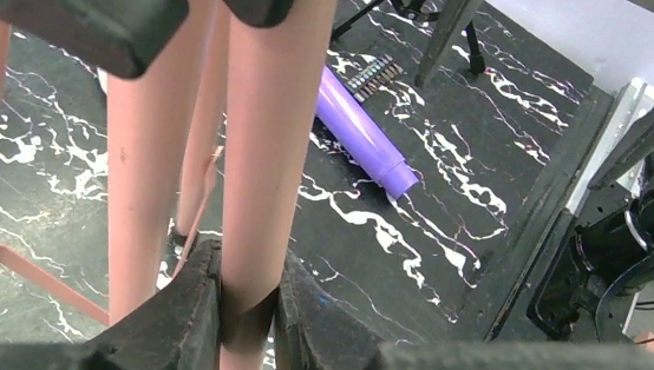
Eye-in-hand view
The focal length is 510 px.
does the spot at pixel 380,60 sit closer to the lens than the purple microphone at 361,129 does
nope
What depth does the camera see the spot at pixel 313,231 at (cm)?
39.4 centimeters
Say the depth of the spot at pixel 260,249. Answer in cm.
10.5 centimeters
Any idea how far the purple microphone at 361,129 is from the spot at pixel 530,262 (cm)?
18.6 centimeters
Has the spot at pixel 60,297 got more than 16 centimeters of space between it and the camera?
yep
